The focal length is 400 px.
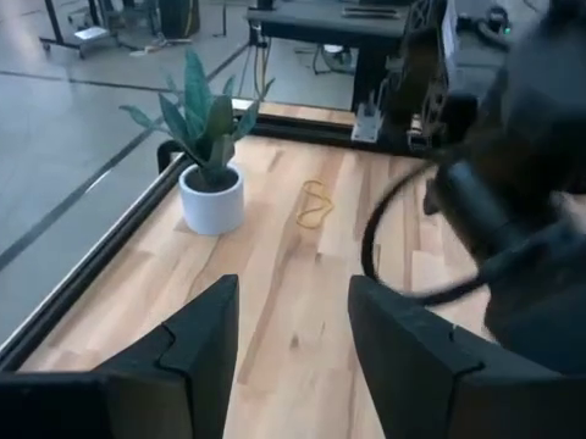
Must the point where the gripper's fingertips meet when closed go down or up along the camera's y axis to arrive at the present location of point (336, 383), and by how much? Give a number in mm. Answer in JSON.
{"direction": "down", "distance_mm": 137}

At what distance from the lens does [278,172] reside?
61.3 centimetres

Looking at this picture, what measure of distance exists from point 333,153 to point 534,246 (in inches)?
19.78

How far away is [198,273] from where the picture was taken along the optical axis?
0.466m

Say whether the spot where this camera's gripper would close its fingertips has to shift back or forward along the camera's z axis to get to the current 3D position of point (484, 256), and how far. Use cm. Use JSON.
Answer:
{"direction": "forward", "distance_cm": 8.0}

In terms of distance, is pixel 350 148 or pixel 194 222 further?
pixel 350 148

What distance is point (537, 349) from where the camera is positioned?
150 millimetres

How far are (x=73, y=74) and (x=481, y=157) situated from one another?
134.79 inches

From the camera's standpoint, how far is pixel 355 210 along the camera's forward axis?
1.835ft

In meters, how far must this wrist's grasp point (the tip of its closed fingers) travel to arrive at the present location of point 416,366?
0.044

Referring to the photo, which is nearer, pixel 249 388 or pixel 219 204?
pixel 249 388

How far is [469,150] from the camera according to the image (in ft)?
0.649

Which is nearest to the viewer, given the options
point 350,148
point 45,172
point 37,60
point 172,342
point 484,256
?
point 172,342

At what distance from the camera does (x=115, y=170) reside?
2078 mm

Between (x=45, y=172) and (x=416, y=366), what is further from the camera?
(x=45, y=172)

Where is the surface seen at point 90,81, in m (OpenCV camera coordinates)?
(-1.514, -1.039, 2.838)

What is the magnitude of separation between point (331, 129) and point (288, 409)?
48.5 cm

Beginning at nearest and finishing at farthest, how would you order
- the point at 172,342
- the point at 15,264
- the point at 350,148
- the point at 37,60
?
the point at 172,342 → the point at 350,148 → the point at 15,264 → the point at 37,60

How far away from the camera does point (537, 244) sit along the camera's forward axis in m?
0.169

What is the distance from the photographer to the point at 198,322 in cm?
7.3

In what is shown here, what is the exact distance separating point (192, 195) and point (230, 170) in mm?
70

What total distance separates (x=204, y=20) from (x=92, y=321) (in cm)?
402.5

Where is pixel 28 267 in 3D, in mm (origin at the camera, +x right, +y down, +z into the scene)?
(-1120, 205, 1576)

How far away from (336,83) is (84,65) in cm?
201.1

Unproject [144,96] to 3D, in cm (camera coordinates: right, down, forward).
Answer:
(-104.8, -86.6, 271.3)

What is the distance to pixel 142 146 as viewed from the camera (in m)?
2.247

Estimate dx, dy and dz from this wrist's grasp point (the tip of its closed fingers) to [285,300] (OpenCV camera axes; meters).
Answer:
(-0.010, 0.071, 0.336)
